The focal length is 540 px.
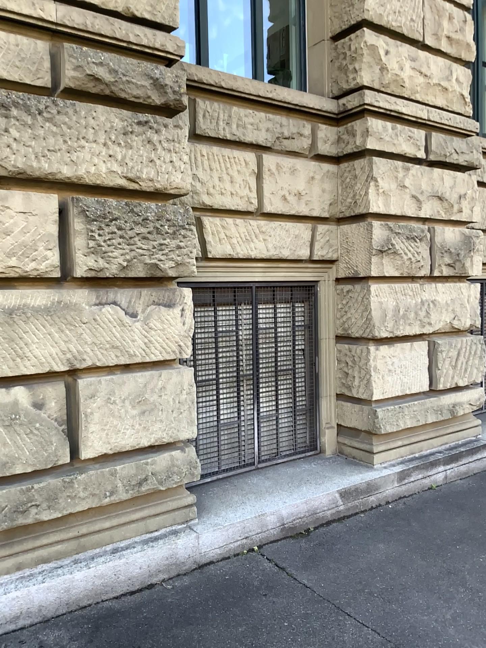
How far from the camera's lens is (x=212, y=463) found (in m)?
4.25

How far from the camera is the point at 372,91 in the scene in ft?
14.4

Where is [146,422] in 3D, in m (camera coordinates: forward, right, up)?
(3.17, -0.56, -0.62)

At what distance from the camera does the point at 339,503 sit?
3.96 metres

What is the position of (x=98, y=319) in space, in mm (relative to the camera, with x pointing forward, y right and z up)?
(2988, -798, -11)

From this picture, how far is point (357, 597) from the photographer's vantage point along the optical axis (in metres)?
2.94

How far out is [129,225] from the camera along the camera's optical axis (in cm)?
305

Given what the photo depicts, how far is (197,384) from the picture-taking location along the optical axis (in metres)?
4.14

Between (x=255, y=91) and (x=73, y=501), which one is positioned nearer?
(x=73, y=501)

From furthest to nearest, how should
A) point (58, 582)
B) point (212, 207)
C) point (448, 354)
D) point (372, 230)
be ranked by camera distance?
1. point (448, 354)
2. point (372, 230)
3. point (212, 207)
4. point (58, 582)

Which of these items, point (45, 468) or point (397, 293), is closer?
point (45, 468)

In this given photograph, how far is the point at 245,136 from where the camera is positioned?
403 centimetres

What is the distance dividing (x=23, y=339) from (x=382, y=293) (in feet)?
9.50

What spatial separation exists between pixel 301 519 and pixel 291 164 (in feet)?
8.81

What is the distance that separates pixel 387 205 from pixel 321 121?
878mm

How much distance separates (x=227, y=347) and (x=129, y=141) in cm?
182

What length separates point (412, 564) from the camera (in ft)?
10.7

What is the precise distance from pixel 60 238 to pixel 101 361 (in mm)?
713

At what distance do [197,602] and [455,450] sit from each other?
2.93 m

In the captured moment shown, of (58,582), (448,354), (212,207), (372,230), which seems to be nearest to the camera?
(58,582)

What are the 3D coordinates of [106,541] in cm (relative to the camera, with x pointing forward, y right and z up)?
(310, -78, -130)

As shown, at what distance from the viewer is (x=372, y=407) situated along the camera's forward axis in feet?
14.6
